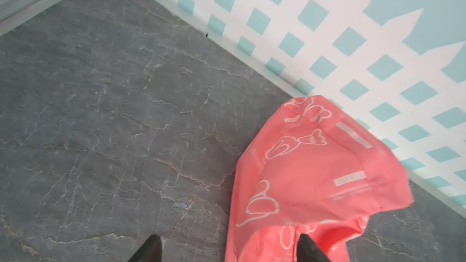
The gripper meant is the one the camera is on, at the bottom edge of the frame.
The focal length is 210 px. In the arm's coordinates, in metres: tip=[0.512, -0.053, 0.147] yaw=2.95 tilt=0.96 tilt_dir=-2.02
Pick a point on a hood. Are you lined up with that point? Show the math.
Hood: at (312, 173)
Going straight down, the gripper lands at: (180, 241)
Gap right in the picture ≈ 0.091 m
Gap up in the picture ≈ 0.048 m
Picture right, in the arm's axes = (cos(yaw), sin(yaw)) = (cos(2.95), sin(2.95)) = (-0.982, 0.190)
Picture up, in the arm's axes = (-sin(yaw), cos(yaw)) = (-0.190, -0.982)
Move = gap right · picture right + gap up · picture up = 0.091 · (-0.982, 0.190) + 0.048 · (-0.190, -0.982) = (-0.098, -0.030) m
New position = tip + move = (0.512, -0.053) + (-0.098, -0.030) = (0.414, -0.083) m
Distance to move = √((-0.098)² + (-0.030)²) = 0.102 m
Lined up (within 0.02 m)? 0.102 ≥ 0.02, so no
